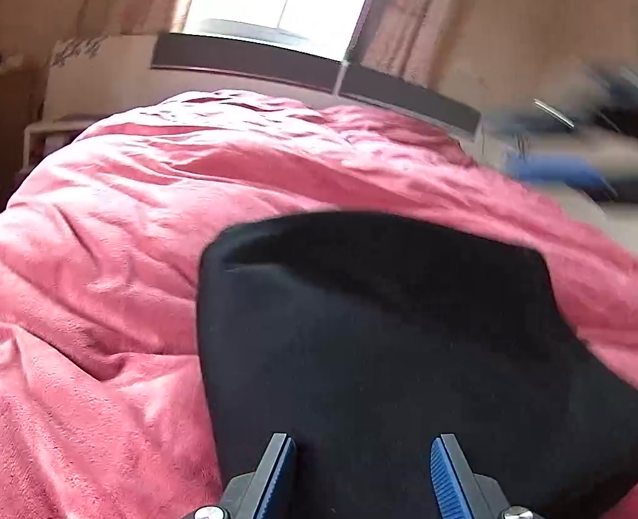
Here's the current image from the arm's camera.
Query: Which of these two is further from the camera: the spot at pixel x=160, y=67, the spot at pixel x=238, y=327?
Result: spot at pixel x=160, y=67
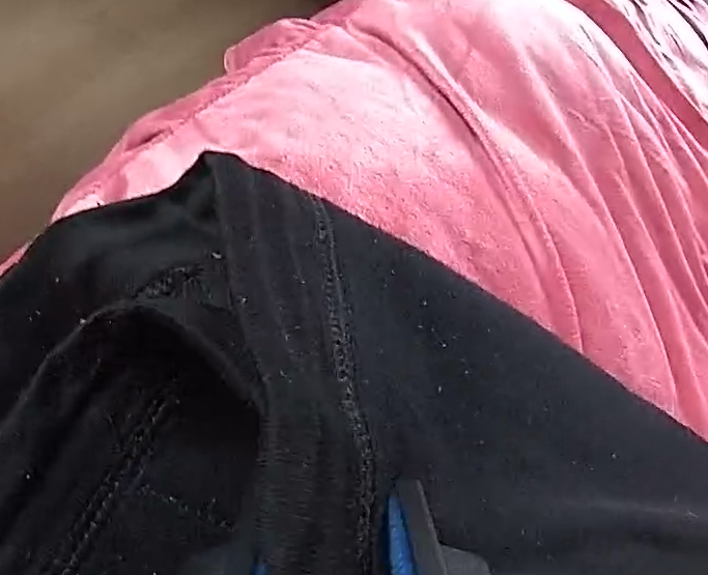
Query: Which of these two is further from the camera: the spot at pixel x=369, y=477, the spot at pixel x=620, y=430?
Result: spot at pixel x=620, y=430
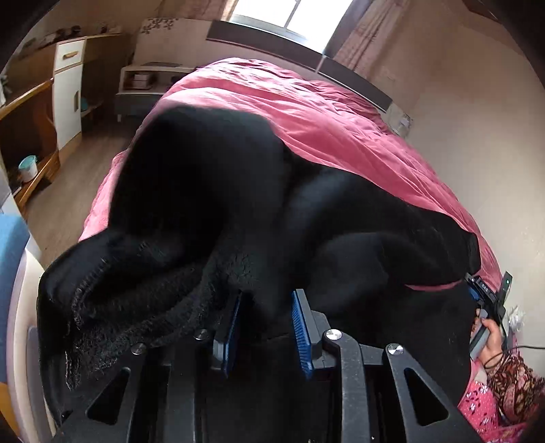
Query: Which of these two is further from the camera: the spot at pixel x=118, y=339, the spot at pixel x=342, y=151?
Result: spot at pixel x=342, y=151
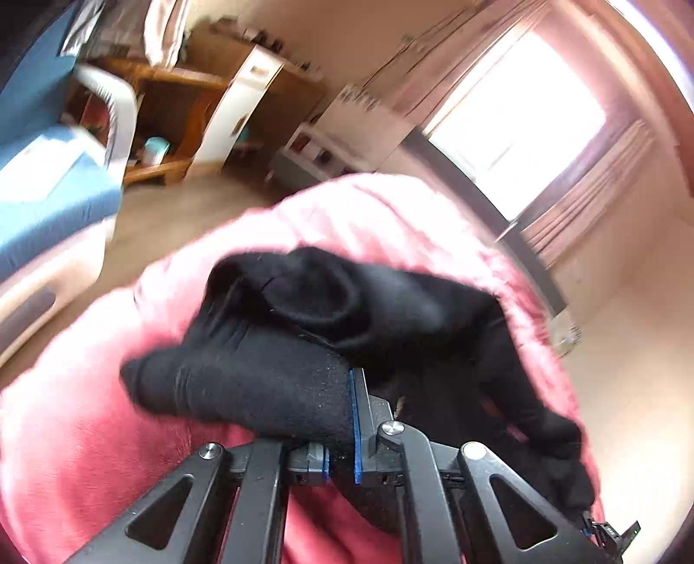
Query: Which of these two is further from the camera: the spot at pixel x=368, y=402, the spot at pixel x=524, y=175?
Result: spot at pixel x=524, y=175
